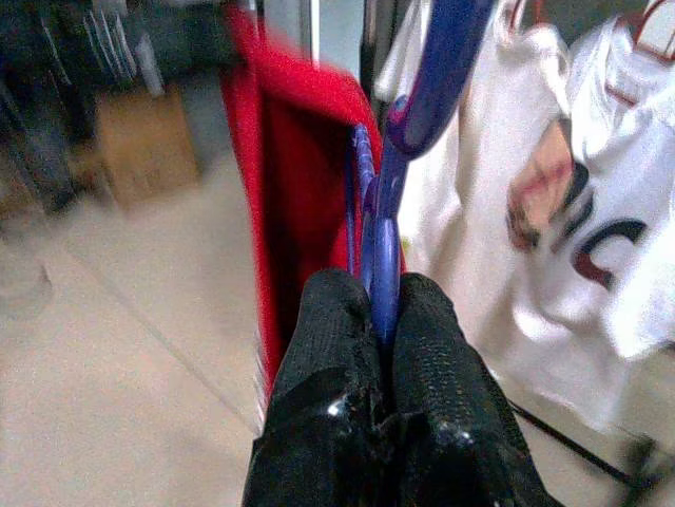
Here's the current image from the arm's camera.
Identify whichever of point <454, 38> and point <351, 317> lies farther from the camera. Return JSON.
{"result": "point <351, 317>"}

How much distance separates the camera from point <200, 60>? Answer in centimeters. Return JSON.
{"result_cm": 16.8}

Where along the depth axis is point <637, 216>, counting from the camera? Answer in centimeters. Return JSON.
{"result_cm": 49.7}

Distance of point <301, 340> from camera < 9 cm? Return JSON.
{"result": true}

Depth comparison between point <208, 393> and point <459, 364>: which is farther? Return JSON.
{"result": "point <208, 393>"}

Please determine how far apart point <454, 38> and point <301, 340> are. Answer in centimeters. Return JSON.
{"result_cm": 4.8}

Please determine how far apart point <459, 364> and point <351, 317> are. Answer in centimeters. Return JSON.
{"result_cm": 1.9}

